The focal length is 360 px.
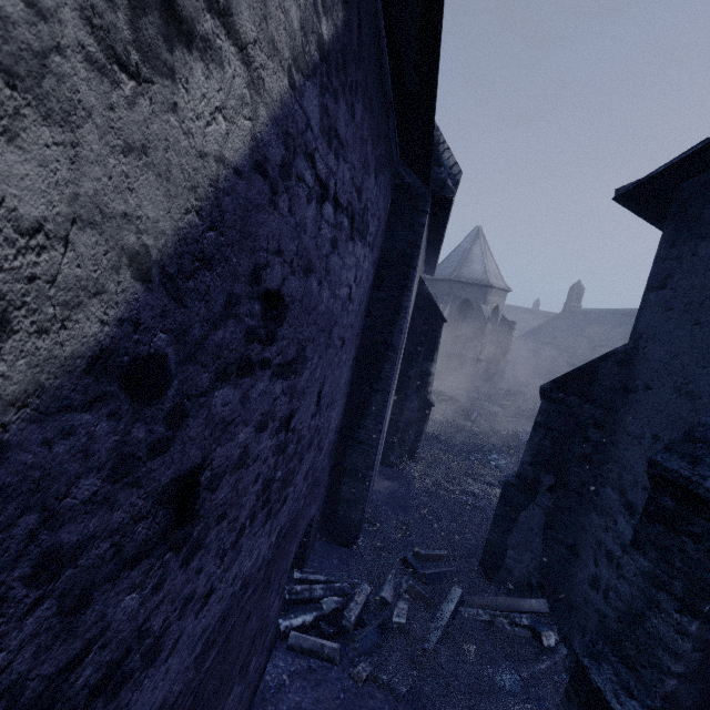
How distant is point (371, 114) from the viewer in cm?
344

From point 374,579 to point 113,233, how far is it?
6.66 m

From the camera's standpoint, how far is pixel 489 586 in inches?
252

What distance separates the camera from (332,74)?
2246 mm

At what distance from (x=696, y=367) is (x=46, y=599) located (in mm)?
5738

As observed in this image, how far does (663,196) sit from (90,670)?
310 inches

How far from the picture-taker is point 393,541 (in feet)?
23.3

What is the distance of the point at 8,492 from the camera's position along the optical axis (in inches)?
32.7

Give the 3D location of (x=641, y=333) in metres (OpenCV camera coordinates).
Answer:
(4.22, -0.32, 5.22)

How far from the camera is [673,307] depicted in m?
4.67

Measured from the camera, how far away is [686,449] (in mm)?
2906

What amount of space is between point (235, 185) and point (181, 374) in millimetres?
801

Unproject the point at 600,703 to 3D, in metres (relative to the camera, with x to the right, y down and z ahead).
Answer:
(2.06, 2.92, 2.97)

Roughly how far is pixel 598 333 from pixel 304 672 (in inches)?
1566

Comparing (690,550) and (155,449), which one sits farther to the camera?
(690,550)

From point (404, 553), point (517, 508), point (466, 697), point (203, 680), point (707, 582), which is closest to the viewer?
point (203, 680)

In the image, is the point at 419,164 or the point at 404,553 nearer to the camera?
the point at 419,164

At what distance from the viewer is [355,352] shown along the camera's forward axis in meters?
6.23

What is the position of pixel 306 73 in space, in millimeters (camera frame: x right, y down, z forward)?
(-257, -1499, 1892)

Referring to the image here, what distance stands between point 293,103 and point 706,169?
18.3 feet

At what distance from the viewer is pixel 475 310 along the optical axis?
26172 millimetres

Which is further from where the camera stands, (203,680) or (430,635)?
(430,635)

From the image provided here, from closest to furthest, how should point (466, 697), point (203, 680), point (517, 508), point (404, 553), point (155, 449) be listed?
point (155, 449) → point (203, 680) → point (466, 697) → point (517, 508) → point (404, 553)
